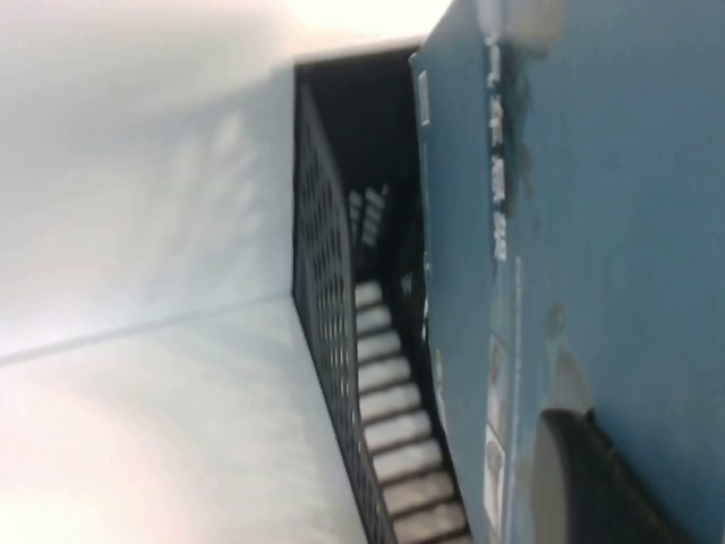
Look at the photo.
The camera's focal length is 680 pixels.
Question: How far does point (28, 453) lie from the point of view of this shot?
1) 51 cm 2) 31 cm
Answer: 1)

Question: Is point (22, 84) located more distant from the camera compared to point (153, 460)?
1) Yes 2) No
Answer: 2)

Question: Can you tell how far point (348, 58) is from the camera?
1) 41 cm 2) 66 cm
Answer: 1)

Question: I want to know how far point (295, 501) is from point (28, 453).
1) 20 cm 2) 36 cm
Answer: 1)

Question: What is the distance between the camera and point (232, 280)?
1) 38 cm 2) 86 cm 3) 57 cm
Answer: 3)

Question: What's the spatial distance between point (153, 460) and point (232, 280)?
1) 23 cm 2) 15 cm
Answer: 2)

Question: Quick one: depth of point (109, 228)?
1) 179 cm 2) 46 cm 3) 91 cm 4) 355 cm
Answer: 2)

